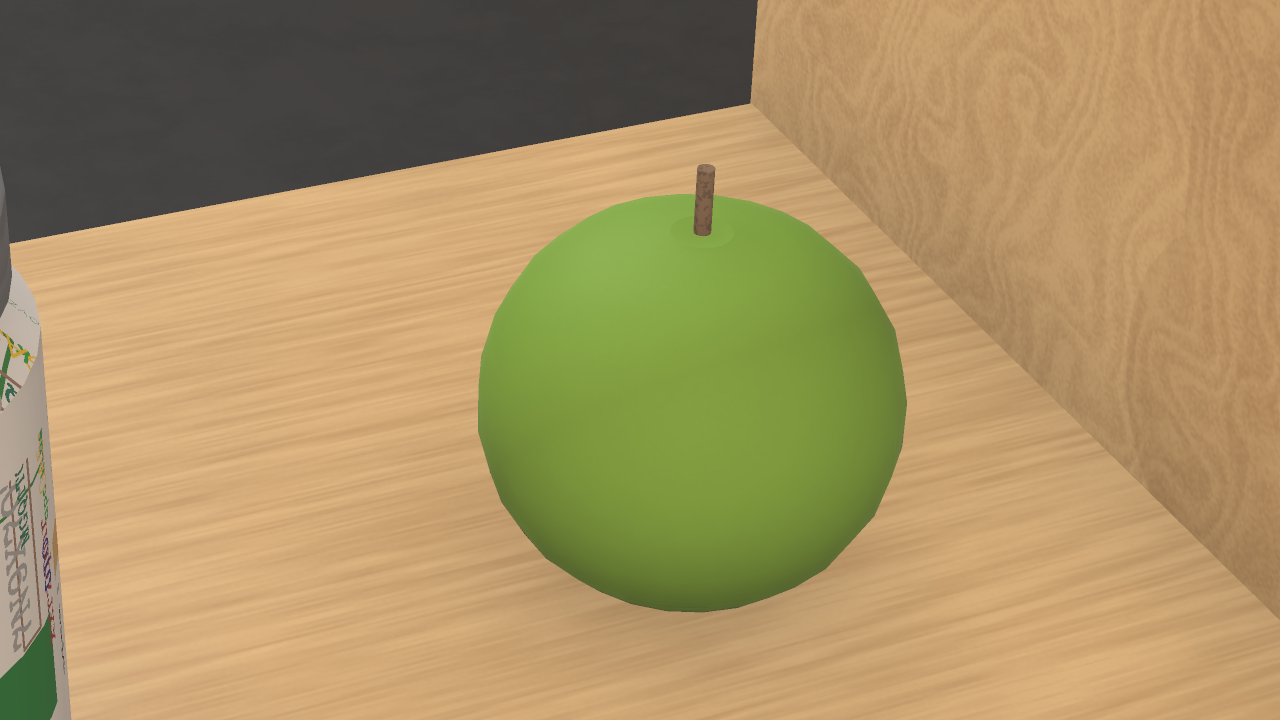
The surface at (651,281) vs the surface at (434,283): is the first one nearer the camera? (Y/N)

Y.

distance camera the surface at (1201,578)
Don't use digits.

Four hundred fifty-two millimetres.

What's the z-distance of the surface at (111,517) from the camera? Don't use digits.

Four hundred fifty-three millimetres.

